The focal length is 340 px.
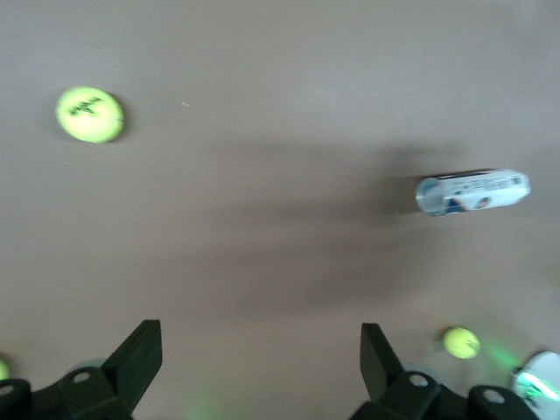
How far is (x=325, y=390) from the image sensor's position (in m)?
0.743

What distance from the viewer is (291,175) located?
1.897 ft

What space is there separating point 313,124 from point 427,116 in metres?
0.231

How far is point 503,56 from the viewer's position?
2.121 ft

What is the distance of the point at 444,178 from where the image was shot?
0.624 meters

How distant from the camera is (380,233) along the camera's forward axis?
67.1 centimetres

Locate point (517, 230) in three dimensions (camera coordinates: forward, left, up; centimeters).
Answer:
(79.5, -55.5, -4.0)

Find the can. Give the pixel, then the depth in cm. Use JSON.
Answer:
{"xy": [472, 192], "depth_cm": 57.3}

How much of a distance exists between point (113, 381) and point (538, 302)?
1.095 m

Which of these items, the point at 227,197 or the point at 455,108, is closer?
the point at 227,197

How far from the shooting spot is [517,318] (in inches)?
35.12

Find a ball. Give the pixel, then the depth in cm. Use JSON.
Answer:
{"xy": [90, 113], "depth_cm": 40.9}

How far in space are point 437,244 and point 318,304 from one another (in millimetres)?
292

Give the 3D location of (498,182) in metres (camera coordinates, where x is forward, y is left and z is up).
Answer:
(0.585, -0.375, 0.055)

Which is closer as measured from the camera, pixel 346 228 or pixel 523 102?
pixel 346 228

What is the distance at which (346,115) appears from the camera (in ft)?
1.899

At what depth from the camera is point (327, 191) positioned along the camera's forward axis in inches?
23.94

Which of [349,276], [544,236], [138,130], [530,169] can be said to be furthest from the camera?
[544,236]

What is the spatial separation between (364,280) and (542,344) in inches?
26.74
